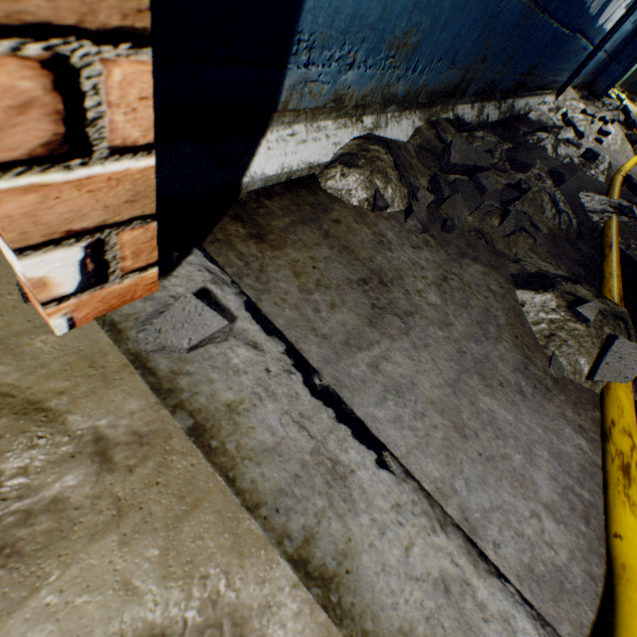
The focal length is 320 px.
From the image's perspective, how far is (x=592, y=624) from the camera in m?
0.62

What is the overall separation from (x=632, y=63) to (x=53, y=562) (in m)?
9.23

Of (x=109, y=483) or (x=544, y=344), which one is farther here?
(x=544, y=344)

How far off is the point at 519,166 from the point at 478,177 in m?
0.56

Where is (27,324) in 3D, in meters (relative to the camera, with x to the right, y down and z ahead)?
(-0.48, 0.01, 0.52)

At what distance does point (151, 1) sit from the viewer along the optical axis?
0.54m

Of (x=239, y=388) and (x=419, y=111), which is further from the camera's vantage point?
(x=419, y=111)

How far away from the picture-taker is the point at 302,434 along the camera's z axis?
1.93 ft

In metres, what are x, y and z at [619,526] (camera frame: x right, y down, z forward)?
(0.69, 0.48, 0.73)

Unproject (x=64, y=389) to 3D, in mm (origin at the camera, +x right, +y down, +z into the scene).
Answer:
(-394, 110, 493)

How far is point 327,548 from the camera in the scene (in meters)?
0.50

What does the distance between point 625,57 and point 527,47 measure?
20.5ft

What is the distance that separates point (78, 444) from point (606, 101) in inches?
391

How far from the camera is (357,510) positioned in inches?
21.7

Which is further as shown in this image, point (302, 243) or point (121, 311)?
point (302, 243)

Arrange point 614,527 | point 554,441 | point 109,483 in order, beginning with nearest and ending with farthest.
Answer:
point 109,483 → point 614,527 → point 554,441

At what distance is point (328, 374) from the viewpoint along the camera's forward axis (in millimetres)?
711

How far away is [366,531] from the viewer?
0.54m

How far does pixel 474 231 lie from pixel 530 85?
2533 millimetres

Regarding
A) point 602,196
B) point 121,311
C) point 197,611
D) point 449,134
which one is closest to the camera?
point 197,611

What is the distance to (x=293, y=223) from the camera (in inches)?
37.4

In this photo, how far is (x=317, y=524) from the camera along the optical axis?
1.69ft

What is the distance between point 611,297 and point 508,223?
57 cm
